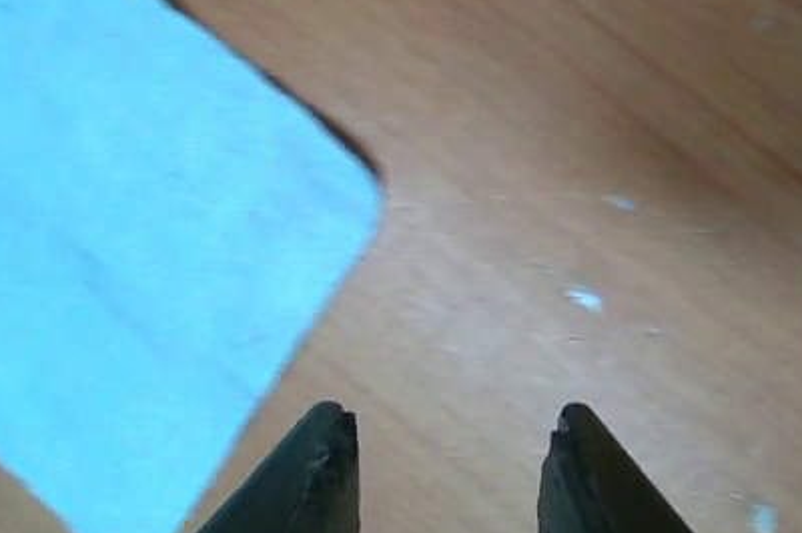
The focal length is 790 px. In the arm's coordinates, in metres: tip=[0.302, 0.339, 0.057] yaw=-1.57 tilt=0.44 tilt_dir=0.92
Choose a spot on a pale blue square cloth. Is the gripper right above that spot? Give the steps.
Pale blue square cloth: at (69, 209)
Going straight down, the gripper lands at: (545, 297)
Gap right in the image ≈ -0.106 m
Gap up in the image ≈ 0.007 m
Image right, in the arm's axes = (cos(yaw), sin(yaw)) = (cos(-1.57), sin(-1.57)) = (0.001, -1.000)
Image up, in the arm's axes = (-sin(yaw), cos(yaw)) = (1.000, 0.001)
Move = gap right × image right + gap up × image up = -0.106 × (0.001, -1.000) + 0.007 × (1.000, 0.001) = (0.007, 0.106) m
New position = tip + move = (0.302, 0.339) + (0.007, 0.106) = (0.309, 0.445) m
Length of the move = √(0.007² + 0.106²) = 0.106 m
Lined up (within 0.02 m)? 0.106 ≥ 0.02, so no
